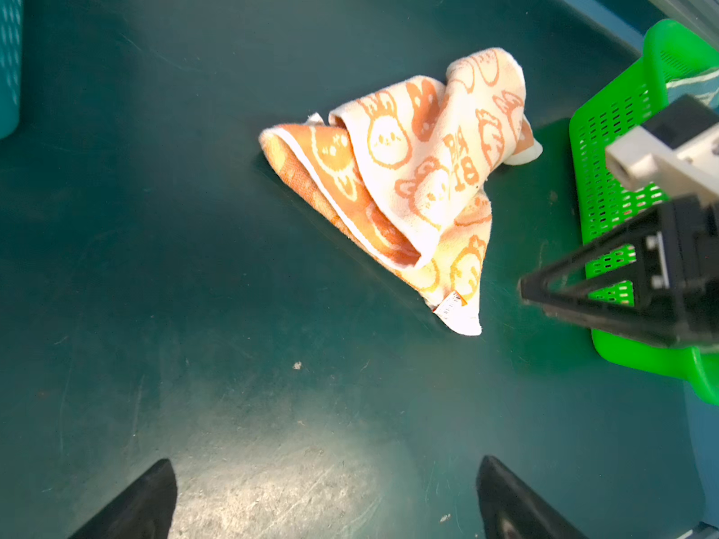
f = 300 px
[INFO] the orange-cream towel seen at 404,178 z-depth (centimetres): 25.2
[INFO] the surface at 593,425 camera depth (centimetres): 38.0
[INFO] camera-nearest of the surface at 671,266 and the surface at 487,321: surface at 671,266
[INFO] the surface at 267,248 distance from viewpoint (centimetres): 21.5
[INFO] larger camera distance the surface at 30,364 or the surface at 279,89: surface at 279,89
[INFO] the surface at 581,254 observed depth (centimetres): 20.9
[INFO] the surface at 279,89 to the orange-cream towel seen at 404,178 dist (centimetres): 11.8
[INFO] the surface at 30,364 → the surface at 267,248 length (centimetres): 14.6
